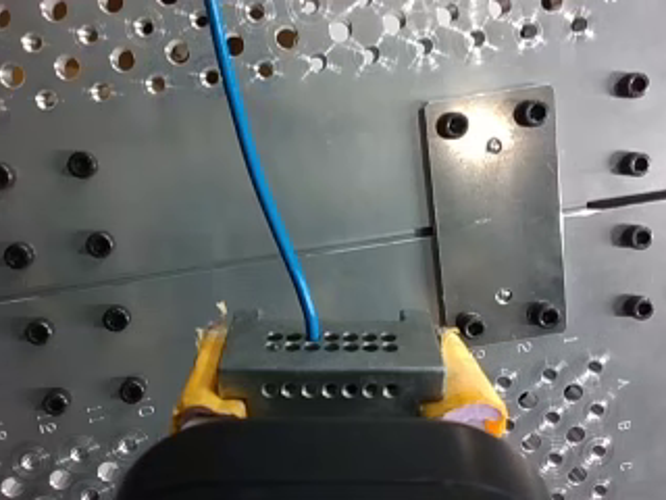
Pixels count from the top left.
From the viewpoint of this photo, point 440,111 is 241 millimeters away.
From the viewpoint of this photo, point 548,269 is 257 millimeters away.
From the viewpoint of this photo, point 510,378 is 269 millimeters away.
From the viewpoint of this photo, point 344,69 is 237 millimeters away.
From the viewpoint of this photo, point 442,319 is 260 millimeters away.
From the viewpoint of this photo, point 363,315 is 257 millimeters away.
